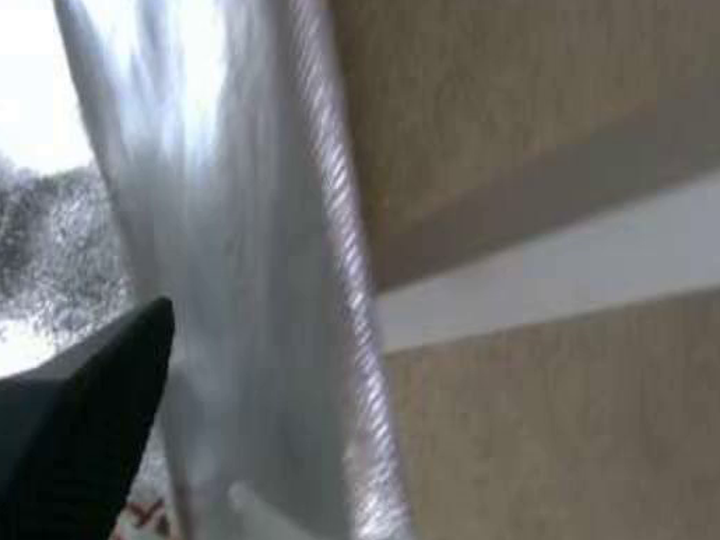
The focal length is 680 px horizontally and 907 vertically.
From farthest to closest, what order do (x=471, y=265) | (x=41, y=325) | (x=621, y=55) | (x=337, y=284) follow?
(x=621, y=55), (x=41, y=325), (x=471, y=265), (x=337, y=284)

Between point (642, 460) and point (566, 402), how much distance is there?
0.271ft

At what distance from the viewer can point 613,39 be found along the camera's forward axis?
0.549 m

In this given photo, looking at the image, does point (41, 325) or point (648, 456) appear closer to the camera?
point (41, 325)

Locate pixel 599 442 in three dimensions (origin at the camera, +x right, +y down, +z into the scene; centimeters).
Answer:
(17.8, 9.7, 49.2)

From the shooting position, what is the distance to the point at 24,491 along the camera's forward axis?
7.3 cm

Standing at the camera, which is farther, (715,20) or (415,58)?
(715,20)

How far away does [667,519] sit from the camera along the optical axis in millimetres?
515

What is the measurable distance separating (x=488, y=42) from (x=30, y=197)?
1.030ft

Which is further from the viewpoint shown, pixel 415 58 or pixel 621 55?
pixel 621 55

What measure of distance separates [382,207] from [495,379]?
0.118 m

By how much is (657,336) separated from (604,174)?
1.211 feet

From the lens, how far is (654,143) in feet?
0.619

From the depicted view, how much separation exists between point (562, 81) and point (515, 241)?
1.107 ft

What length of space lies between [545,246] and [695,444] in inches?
16.09

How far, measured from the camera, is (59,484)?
0.079 metres

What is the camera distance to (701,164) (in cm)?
16.1

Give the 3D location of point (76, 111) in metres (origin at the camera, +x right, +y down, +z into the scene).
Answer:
(-0.151, -0.063, 0.369)

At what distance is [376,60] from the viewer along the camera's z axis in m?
0.450

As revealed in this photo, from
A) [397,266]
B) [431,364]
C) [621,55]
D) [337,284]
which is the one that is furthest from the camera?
[621,55]

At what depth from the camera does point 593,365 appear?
1.632ft

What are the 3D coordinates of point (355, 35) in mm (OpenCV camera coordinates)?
(-2, -114, 445)

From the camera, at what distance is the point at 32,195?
0.355m
